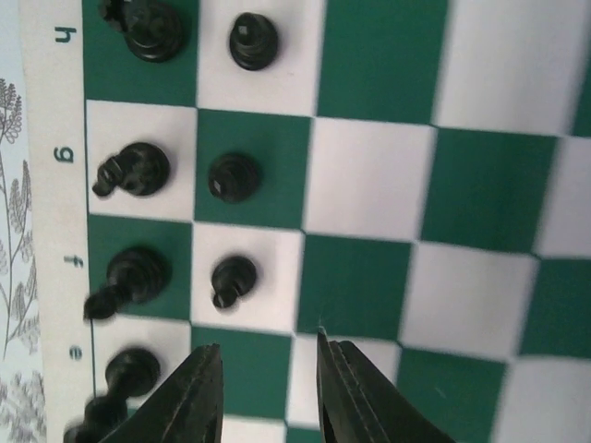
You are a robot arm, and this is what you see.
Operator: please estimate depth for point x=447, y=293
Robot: 0.136 m
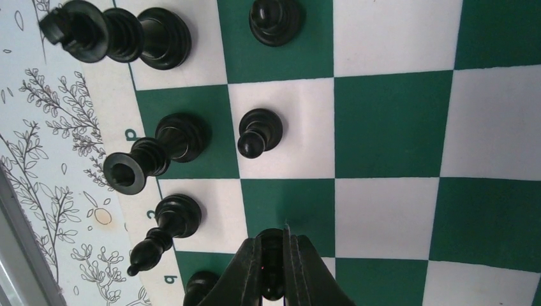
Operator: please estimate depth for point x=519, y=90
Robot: 0.084 m
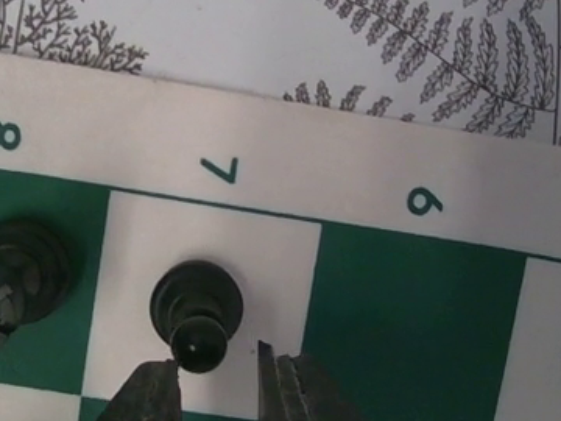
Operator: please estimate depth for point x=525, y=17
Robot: 0.120 m
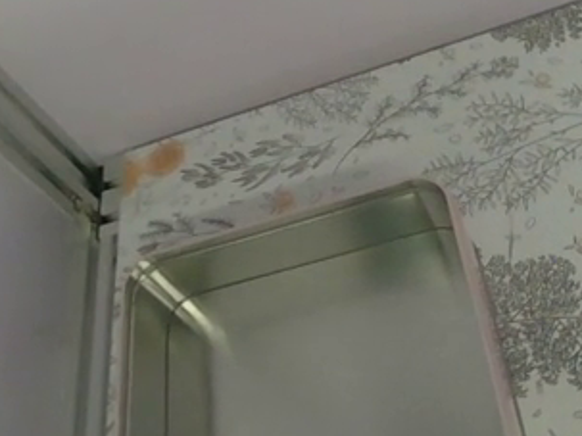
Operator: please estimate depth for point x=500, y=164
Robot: 0.466 m
